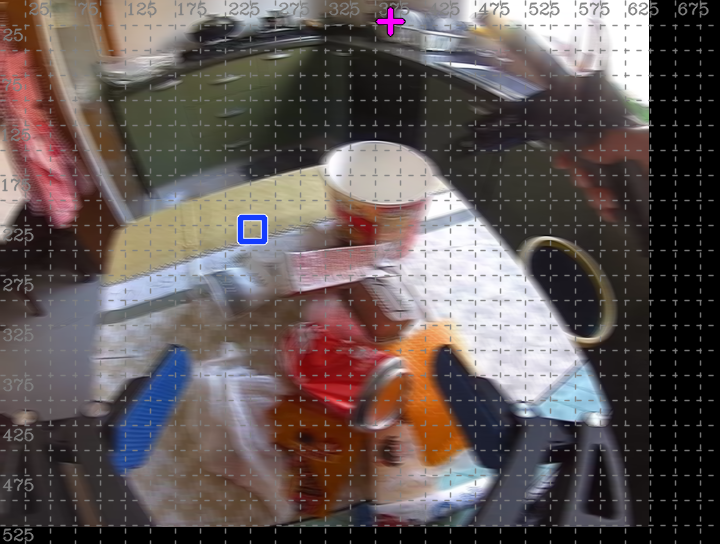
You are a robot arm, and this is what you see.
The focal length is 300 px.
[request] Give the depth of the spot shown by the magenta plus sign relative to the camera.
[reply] approximately 45.3 in
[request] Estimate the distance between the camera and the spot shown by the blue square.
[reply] approximately 16.4 in
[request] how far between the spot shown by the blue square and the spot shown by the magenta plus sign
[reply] approximately 60.0 in
